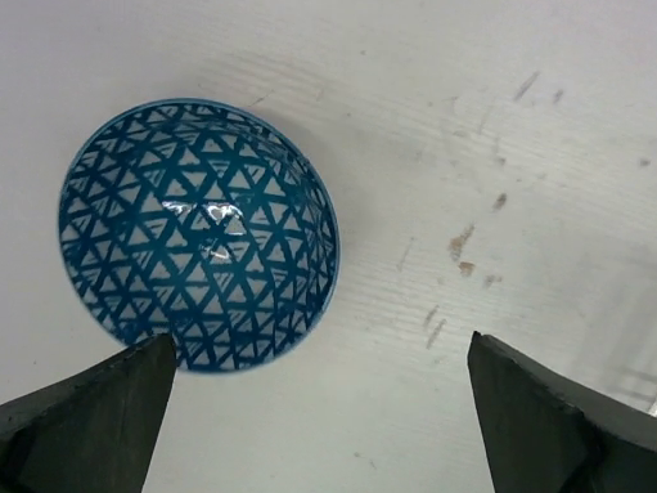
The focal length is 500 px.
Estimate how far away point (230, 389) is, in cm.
29.5
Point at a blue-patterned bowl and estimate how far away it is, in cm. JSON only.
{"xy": [198, 224], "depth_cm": 25.2}
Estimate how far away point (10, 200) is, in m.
0.263
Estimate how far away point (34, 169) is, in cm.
25.7
